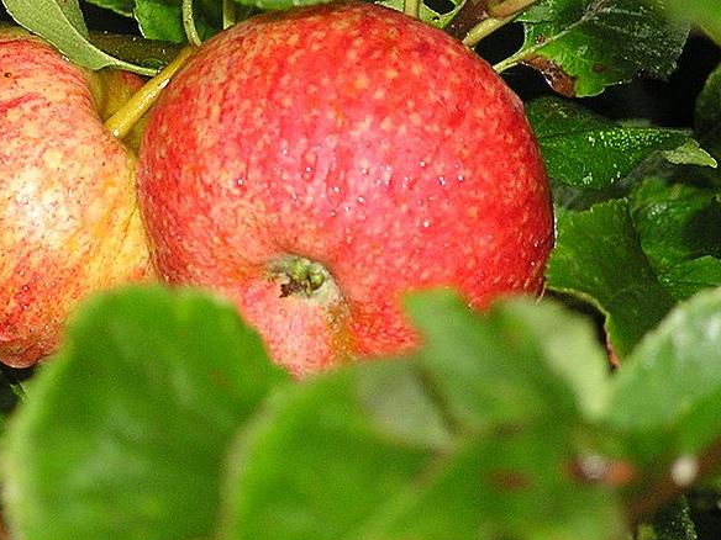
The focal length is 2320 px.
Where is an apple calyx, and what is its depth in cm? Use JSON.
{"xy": [306, 280], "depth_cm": 39.5}
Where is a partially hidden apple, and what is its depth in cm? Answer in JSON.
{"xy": [342, 179], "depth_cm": 38.0}
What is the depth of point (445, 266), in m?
0.38
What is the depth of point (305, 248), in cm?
38.9
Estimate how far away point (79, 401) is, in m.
0.30
